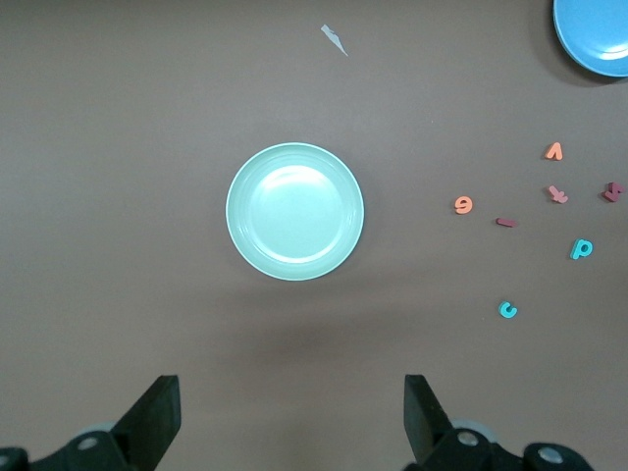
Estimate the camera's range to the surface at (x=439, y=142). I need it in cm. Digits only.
55.8
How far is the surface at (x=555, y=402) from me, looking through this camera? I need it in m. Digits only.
0.603
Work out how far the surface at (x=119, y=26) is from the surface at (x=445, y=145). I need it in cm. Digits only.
50.2
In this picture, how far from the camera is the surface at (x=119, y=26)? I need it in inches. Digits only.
21.2
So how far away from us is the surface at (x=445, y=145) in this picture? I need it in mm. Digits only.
559
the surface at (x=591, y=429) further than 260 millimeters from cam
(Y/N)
Y
